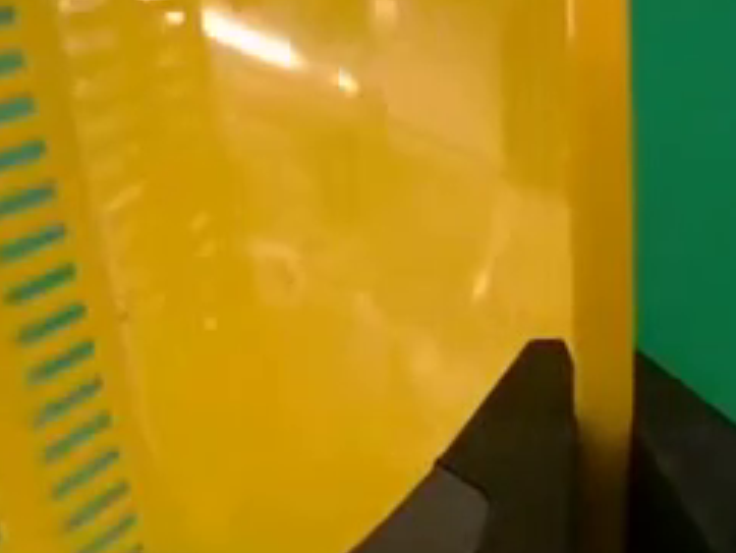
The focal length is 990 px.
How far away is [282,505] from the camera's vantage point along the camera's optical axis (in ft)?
0.697

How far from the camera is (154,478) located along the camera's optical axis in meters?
0.213

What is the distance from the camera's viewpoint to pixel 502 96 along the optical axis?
0.169m

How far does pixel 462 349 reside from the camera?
0.189m

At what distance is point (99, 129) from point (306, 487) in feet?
0.270

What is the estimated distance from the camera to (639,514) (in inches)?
3.11

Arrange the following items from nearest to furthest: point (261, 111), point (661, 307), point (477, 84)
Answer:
point (477, 84)
point (261, 111)
point (661, 307)

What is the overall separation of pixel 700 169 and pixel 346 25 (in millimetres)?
127

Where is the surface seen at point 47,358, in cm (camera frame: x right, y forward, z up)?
(-5.8, 19.2, -1.5)

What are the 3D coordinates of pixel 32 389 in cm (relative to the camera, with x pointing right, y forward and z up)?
(-6.0, 19.0, -2.0)

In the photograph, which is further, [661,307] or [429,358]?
[661,307]

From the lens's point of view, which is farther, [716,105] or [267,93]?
[716,105]

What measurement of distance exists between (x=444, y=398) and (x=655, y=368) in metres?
0.101

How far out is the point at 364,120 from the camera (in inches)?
7.19

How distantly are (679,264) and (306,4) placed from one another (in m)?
0.129

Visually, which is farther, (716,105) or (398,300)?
(716,105)

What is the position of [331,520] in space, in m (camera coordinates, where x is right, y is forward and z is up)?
(-0.007, 0.210, -0.050)

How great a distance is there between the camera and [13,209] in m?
0.185

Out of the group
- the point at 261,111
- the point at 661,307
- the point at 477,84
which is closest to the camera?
the point at 477,84

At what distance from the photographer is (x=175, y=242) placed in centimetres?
20.2

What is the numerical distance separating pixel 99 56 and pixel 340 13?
1.84 inches

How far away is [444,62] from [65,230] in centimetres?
7.8

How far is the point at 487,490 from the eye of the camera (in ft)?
0.236
